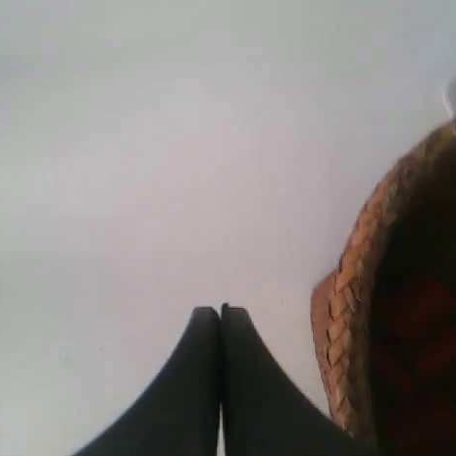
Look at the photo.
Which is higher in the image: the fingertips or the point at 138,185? the point at 138,185
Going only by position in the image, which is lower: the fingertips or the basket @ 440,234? the fingertips
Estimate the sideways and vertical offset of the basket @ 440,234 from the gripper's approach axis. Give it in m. right 0.183, down 0.083
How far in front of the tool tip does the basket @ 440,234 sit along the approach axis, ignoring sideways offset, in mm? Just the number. 264
